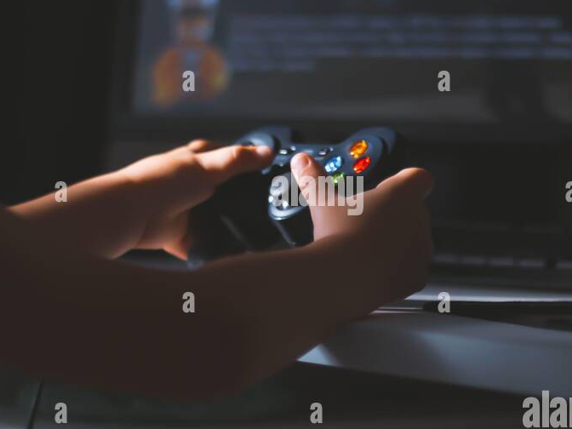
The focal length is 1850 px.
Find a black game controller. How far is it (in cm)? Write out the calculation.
Position in the image: (280, 194)
Edge pixels: (189, 241), (397, 134)
Span in the image = √((397 − 189)² + (241 − 134)²) = 234 px
True span ≈ 15.4 cm
Distance = focal length × true span ÷ span in the image = 1850 × 15.4 ÷ 234 = 121.8 cm
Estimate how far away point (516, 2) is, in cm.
147.0
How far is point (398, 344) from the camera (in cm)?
99.7
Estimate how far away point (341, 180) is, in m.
1.14
